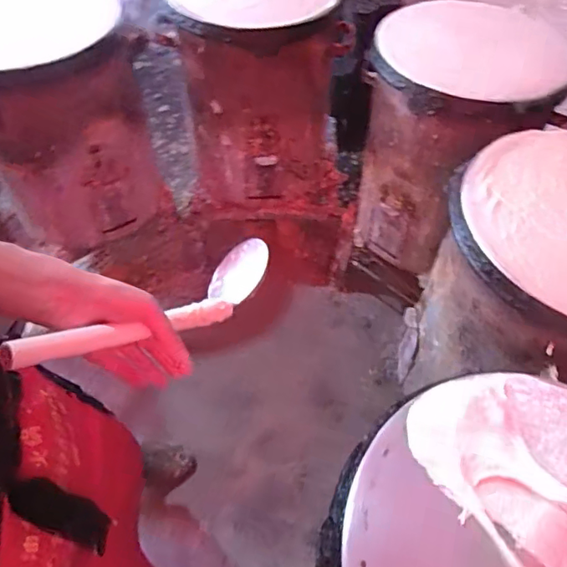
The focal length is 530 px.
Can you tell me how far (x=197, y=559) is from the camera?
1253mm

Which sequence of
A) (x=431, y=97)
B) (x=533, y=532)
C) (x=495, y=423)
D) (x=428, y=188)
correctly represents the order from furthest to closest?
(x=428, y=188), (x=431, y=97), (x=495, y=423), (x=533, y=532)

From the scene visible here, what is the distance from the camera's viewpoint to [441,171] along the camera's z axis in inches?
40.00

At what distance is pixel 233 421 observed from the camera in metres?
1.451

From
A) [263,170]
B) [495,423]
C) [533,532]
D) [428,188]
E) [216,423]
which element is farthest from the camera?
[216,423]

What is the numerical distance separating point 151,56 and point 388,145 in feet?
5.016

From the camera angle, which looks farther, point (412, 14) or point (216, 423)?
point (216, 423)

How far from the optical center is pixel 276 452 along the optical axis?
4.560ft

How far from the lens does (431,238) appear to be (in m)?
1.164

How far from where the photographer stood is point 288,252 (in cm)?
170.4

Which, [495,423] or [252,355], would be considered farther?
[252,355]

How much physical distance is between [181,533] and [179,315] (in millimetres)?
931

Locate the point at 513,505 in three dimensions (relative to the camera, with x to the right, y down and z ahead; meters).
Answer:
(0.217, 0.208, 0.504)

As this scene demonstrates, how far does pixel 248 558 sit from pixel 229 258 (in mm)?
875

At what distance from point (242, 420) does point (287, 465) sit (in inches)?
6.97

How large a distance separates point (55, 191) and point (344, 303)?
85.4 cm

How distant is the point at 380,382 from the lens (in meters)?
1.478

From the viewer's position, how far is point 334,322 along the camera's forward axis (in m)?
1.603

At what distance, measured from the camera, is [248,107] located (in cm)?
114.9

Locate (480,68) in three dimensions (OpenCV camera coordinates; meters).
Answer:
(0.415, -0.453, 1.069)

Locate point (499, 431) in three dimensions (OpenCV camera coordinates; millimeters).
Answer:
(220, 150, 539)

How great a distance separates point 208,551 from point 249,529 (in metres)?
0.102

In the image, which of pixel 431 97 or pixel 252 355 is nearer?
pixel 431 97
